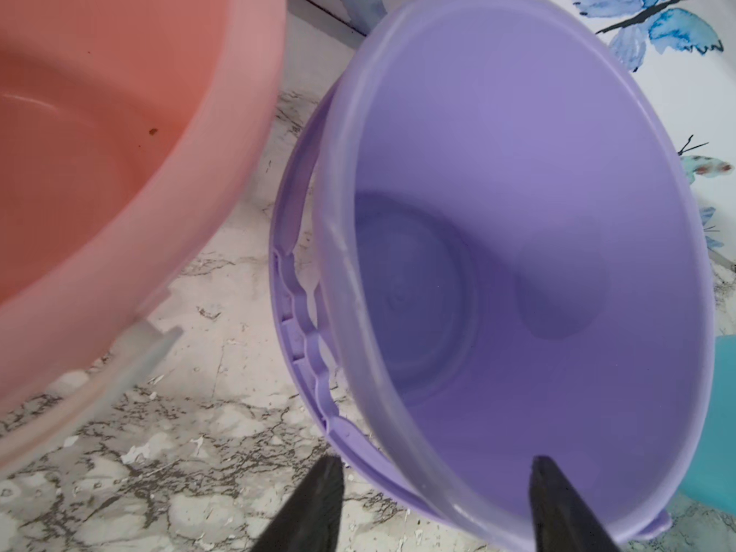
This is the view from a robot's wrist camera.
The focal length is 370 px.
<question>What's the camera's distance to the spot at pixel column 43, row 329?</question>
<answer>74 mm.</answer>
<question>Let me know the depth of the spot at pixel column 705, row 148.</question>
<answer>345 mm.</answer>
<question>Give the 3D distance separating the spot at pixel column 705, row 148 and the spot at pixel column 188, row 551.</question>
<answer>557 mm.</answer>
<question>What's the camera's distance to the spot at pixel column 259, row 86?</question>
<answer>96 mm.</answer>
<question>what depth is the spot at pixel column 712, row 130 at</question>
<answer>323 mm.</answer>
